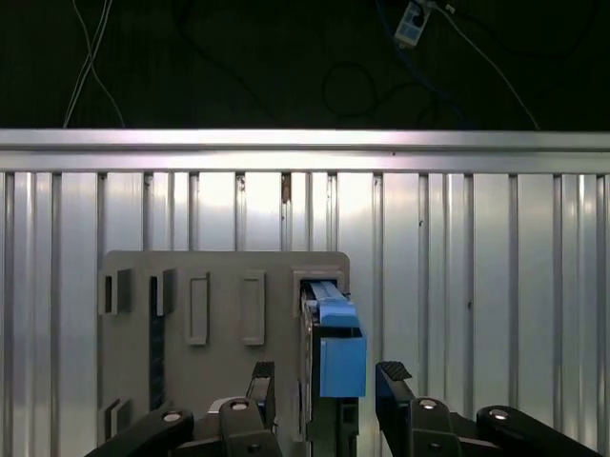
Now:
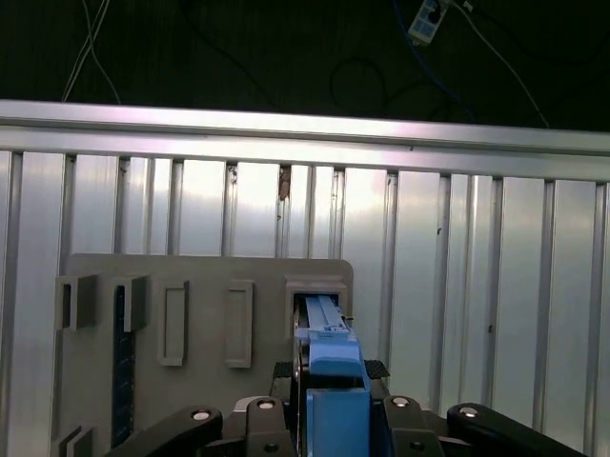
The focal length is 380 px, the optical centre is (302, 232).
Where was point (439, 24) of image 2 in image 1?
[424, 27]
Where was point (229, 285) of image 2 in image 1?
[243, 277]
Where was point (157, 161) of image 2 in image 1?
[176, 175]
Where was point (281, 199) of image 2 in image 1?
[284, 202]
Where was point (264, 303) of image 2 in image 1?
[274, 291]
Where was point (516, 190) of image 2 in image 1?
[484, 185]
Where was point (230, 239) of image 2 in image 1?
[241, 237]
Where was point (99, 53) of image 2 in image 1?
[99, 71]
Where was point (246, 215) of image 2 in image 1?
[254, 217]
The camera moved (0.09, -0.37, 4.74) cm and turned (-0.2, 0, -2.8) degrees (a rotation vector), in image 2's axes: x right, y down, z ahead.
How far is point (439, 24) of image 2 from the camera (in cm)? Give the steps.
Match in image 1: (424, 27)
Lens distortion: small
With the camera's turn undone = (424, 27) rotated by (0.2, 0, 2.8) degrees = (434, 32)
Disparity in y = 32 - 24 = 8 px, too small to triangulate
Depth ≈ 112.0 cm
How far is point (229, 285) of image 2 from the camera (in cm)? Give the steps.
Match in image 1: (243, 277)
Lens distortion: small
With the camera's turn undone = (243, 277) rotated by (0.2, 0, 2.8) degrees = (241, 273)
Disparity in x = 241 - 229 = 12 px
Pixels from centre = 241 - 302 = -61 px
Depth = (focal length * move right - pixels from centre * move ahead) / disparity = (380 * 0.09 - (-61) * 4.74) / 12 = (34.2 - (-289.14)) / 12 = 323.34 / 12 = 26.9 cm
